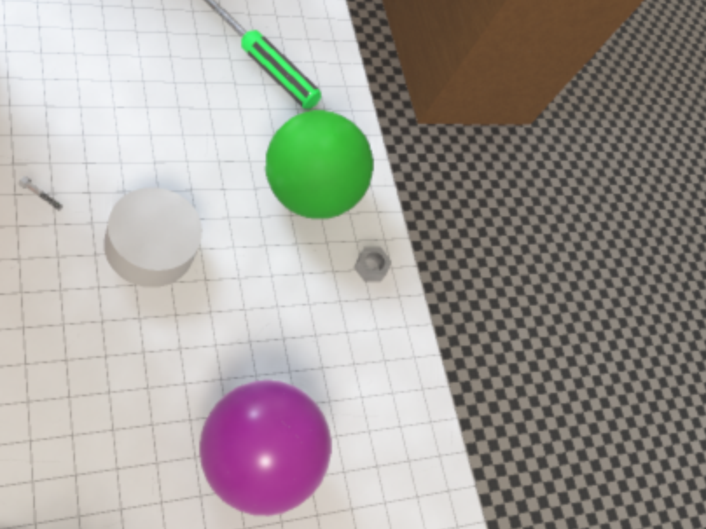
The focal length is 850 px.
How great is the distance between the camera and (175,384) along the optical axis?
46.6 centimetres

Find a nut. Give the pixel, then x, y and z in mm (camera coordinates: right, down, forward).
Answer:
(378, 259), at (16, -3, 539)

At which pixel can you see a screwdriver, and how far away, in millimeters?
[268,56], 563 millimeters

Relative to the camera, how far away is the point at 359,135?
1.647ft

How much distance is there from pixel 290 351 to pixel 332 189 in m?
0.098

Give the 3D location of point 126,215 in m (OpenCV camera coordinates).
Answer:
(-0.126, -0.027, 0.472)

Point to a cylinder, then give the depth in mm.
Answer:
(152, 236), 472 mm

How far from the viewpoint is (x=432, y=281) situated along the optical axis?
62.95 inches

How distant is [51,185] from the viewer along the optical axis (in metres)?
0.490

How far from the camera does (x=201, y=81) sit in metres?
0.557

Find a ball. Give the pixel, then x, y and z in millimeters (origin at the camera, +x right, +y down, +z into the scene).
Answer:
[318,164], at (-19, -57, 486)

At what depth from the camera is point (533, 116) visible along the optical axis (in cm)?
182.2

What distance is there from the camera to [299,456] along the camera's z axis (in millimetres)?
407

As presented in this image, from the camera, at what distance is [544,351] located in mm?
1617

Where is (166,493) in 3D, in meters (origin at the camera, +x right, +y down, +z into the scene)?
(-0.095, 0.117, 0.441)
